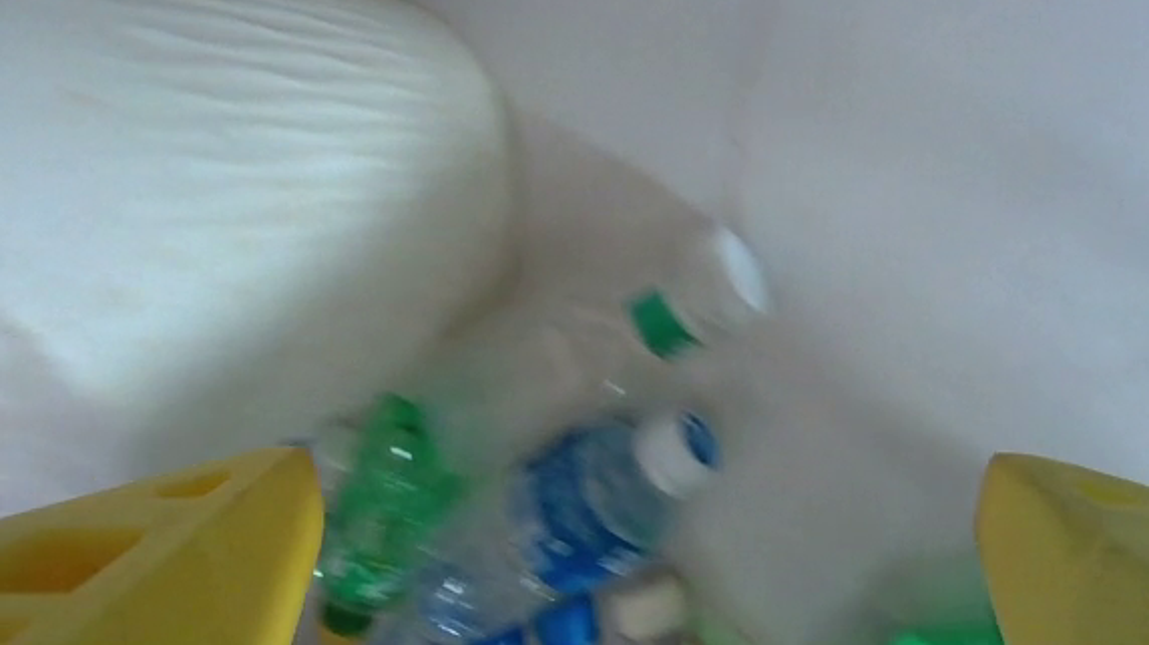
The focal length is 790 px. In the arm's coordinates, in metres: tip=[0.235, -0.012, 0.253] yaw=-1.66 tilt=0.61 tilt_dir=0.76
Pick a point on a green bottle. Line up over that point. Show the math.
Green bottle: at (398, 493)
Spot straight below the gripper: (935, 251)
Gap right in the picture ≈ -0.238 m
Gap up in the picture ≈ -0.130 m
Picture right, in the arm's axes = (cos(yaw), sin(yaw)) = (cos(-1.66), sin(-1.66)) = (-0.089, -0.996)
Picture up, in the arm's axes = (-sin(yaw), cos(yaw)) = (0.996, -0.089)
Move = gap right × picture right + gap up × picture up = -0.238 × (-0.089, -0.996) + (-0.130) × (0.996, -0.089) = (-0.108, 0.249) m
New position = tip + move = (0.235, -0.012) + (-0.108, 0.249) = (0.127, 0.237) m
Length of the move = √((-0.108)² + 0.249²) = 0.271 m
Lined up before moving (within 0.02 m)? 0.271 ≥ 0.02, so no
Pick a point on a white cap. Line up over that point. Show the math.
White cap: at (675, 447)
Spot straight below the gripper: (935, 251)
Gap right in the picture ≈ -0.093 m
Gap up in the picture ≈ -0.083 m
Picture right, in the arm's axes = (cos(yaw), sin(yaw)) = (cos(-1.66), sin(-1.66)) = (-0.089, -0.996)
Picture up, in the arm's axes = (-sin(yaw), cos(yaw)) = (0.996, -0.089)
Move = gap right × picture right + gap up × picture up = -0.093 × (-0.089, -0.996) + (-0.083) × (0.996, -0.089) = (-0.074, 0.100) m
New position = tip + move = (0.235, -0.012) + (-0.074, 0.100) = (0.161, 0.088) m
Length of the move = √((-0.074)² + 0.100²) = 0.124 m
Lined up before moving (within 0.02 m)? 0.124 ≥ 0.02, so no
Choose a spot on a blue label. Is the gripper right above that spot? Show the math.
Blue label: at (573, 549)
Spot straight below the gripper: (935, 251)
Gap right in the picture ≈ -0.130 m
Gap up in the picture ≈ -0.126 m
Picture right, in the arm's axes = (cos(yaw), sin(yaw)) = (cos(-1.66), sin(-1.66)) = (-0.089, -0.996)
Picture up, in the arm's axes = (-sin(yaw), cos(yaw)) = (0.996, -0.089)
Move = gap right × picture right + gap up × picture up = -0.130 × (-0.089, -0.996) + (-0.126) × (0.996, -0.089) = (-0.114, 0.141) m
New position = tip + move = (0.235, -0.012) + (-0.114, 0.141) = (0.121, 0.129) m
Length of the move = √((-0.114)² + 0.141²) = 0.181 m
Lined up (within 0.02 m)? 0.181 ≥ 0.02, so no
